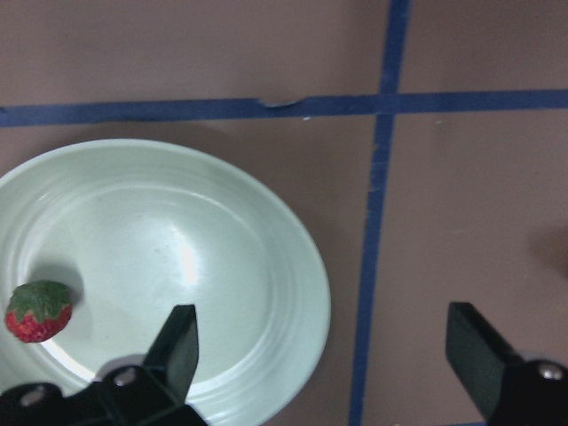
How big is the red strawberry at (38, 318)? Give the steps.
Real size ≈ 3.1 cm
Edge pixels: (38, 281), (38, 342)
Apparent size = 342 - 281 = 61 px
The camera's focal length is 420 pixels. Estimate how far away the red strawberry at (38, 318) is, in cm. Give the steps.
Depth = focal length · real size / apparent size = 420 · 3.1 / 61 = 21.3 cm
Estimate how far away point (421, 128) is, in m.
0.212
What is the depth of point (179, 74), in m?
0.195
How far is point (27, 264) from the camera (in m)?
0.220
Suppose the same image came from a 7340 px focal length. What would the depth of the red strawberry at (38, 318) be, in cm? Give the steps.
Depth = focal length · real size / apparent size = 7340 · 3.1 / 61 = 373.0 cm
